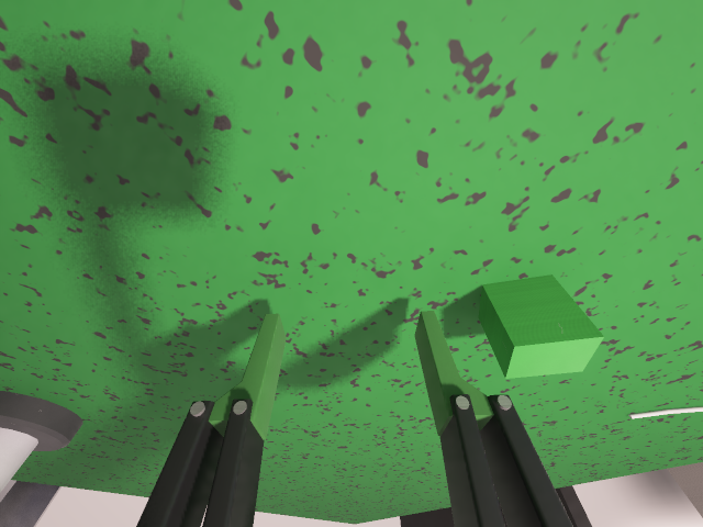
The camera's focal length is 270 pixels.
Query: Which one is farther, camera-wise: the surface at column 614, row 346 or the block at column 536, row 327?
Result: surface at column 614, row 346
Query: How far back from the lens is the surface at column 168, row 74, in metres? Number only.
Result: 0.09
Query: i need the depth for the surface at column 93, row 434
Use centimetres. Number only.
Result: 29
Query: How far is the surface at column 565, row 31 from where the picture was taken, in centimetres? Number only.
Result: 8
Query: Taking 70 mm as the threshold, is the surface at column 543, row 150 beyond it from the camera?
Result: yes
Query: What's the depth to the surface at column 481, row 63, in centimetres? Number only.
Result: 8
